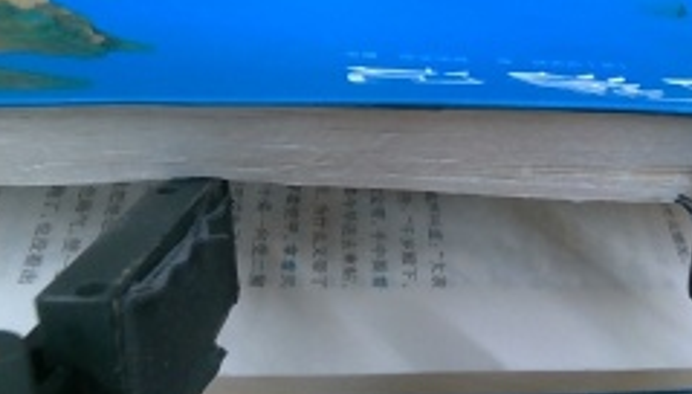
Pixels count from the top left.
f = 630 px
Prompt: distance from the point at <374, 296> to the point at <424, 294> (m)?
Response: About 0.012 m

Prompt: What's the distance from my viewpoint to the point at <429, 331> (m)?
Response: About 0.152 m

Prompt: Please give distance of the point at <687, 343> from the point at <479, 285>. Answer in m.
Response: About 0.055 m

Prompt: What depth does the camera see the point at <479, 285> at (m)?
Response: About 0.159 m

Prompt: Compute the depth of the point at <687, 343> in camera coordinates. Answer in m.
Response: About 0.154 m

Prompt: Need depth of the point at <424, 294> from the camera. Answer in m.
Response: About 0.157 m

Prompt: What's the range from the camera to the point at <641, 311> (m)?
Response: About 0.158 m

